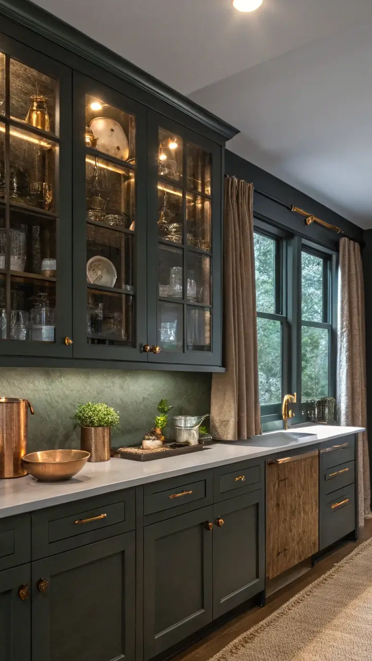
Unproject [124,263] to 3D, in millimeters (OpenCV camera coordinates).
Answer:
(-284, -301, 2600)

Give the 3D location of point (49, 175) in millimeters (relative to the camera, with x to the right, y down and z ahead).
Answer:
(-543, -608, 2280)

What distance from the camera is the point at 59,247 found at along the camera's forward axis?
2261mm

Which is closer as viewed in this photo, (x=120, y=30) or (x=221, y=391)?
(x=120, y=30)

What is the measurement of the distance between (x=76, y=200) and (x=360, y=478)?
3633 mm

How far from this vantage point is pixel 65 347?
225 cm

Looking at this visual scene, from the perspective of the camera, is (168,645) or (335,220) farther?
(335,220)

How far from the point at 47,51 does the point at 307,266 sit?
308 cm

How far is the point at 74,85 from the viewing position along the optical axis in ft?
7.77

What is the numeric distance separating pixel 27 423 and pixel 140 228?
104 cm

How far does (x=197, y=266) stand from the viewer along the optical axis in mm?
3043

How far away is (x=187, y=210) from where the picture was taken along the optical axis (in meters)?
3.01

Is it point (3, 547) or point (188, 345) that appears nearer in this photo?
point (3, 547)

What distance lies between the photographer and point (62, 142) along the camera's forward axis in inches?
90.4

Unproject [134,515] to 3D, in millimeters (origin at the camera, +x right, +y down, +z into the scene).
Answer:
(-202, 729, 2119)

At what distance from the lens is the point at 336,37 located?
8.09 ft

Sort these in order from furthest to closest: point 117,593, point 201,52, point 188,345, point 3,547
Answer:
point 188,345 > point 201,52 > point 117,593 > point 3,547

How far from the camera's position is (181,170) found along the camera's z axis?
9.78ft

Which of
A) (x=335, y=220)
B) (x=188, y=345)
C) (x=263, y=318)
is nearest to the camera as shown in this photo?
(x=188, y=345)

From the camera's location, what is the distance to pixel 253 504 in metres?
2.85

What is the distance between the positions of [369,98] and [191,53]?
1.08 m

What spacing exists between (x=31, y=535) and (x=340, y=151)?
3.09 metres

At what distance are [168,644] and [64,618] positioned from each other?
64 centimetres
